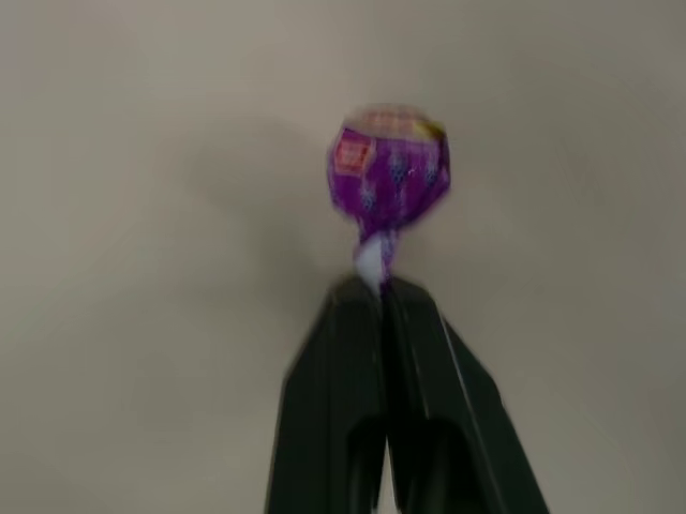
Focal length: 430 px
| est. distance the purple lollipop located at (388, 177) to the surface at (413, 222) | 1.3 cm |
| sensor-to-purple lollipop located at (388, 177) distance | 8.9 cm |
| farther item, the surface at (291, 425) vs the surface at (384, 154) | The surface at (384, 154) |
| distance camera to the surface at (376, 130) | 9.6 cm |
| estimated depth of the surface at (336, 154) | 9.7 cm |
